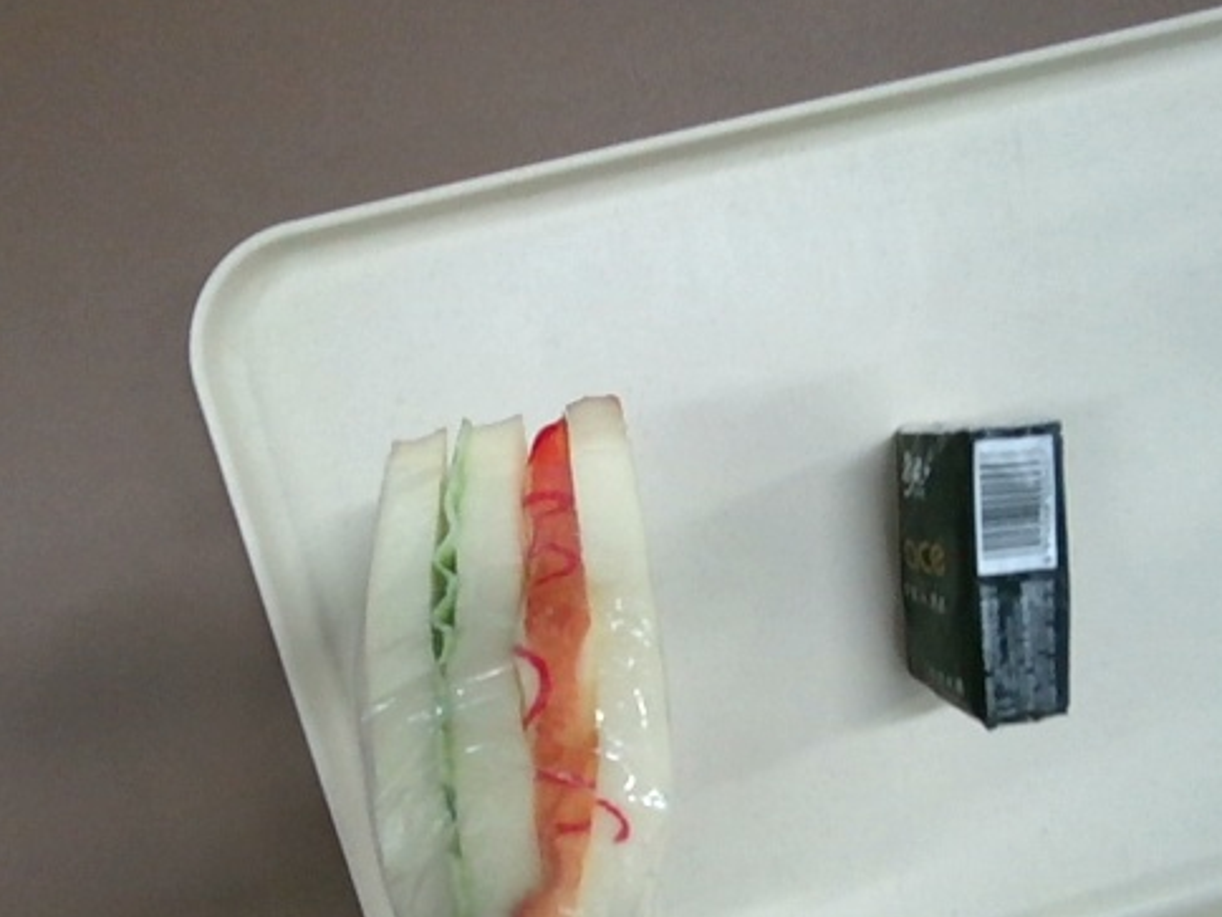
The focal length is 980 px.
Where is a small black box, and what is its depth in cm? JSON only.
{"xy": [978, 488], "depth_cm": 23.9}
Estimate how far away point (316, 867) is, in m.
0.289
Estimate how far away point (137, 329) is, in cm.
26.2
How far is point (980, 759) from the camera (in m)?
0.302
